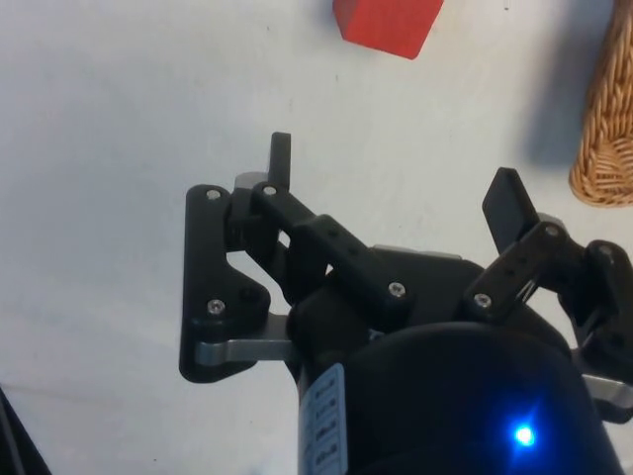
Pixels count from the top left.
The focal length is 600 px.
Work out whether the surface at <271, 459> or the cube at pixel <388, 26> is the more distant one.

the surface at <271, 459>

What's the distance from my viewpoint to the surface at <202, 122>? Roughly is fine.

43cm

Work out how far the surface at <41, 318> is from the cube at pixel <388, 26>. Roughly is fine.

40cm

